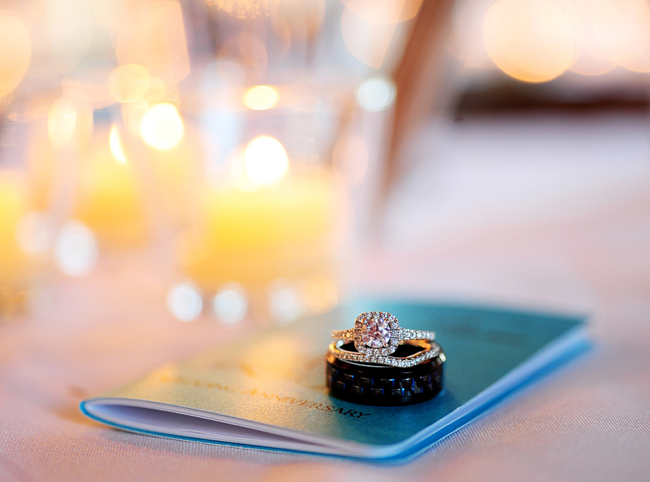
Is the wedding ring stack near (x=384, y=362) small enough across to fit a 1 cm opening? Nope.
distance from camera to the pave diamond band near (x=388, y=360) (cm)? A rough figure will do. The camera is 17 cm from the pave diamond band near (x=388, y=360).
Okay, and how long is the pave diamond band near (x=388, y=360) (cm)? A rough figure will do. Roughly 2 cm at its longest.
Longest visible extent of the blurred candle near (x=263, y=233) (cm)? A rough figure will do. Maybe 5 cm.
